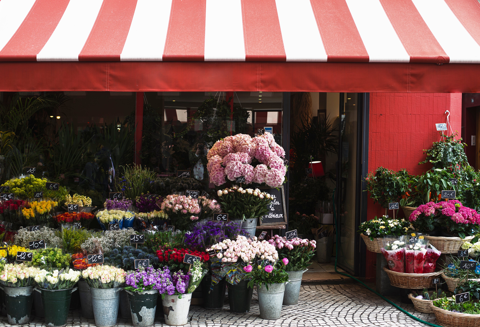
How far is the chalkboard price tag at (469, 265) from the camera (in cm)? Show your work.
Edge pixels: (459, 264), (476, 265)
True span ~ 16.7 cm
Span in pixels = sqrt((476 - 459)**2 + (265 - 264)**2) = 17 px
Focal length ~ 400 px
Distance from the camera = focal length * true span / span in pixels = 400 * 16.7 / 17 = 392.9 cm
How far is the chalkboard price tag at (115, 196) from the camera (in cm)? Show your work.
Edge pixels: (109, 196), (123, 196)
True span ~ 17.7 cm
Span in pixels = 123 - 109 = 14 px
Distance from the camera = focal length * true span / span in pixels = 400 * 17.7 / 14 = 505.7 cm
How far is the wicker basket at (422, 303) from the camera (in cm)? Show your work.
Edge pixels: (408, 294), (434, 313)
True span ~ 32.5 cm
Span in pixels = sqrt((434 - 408)**2 + (313 - 294)**2) = 32 px
Distance from the camera = focal length * true span / span in pixels = 400 * 32.5 / 32 = 406.2 cm
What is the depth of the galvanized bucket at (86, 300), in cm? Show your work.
Edge pixels: (82, 279), (87, 318)
True span ~ 37.5 cm
Span in pixels = sqrt((87 - 82)**2 + (318 - 279)**2) = 39 px
Distance from the camera = focal length * true span / span in pixels = 400 * 37.5 / 39 = 384.6 cm
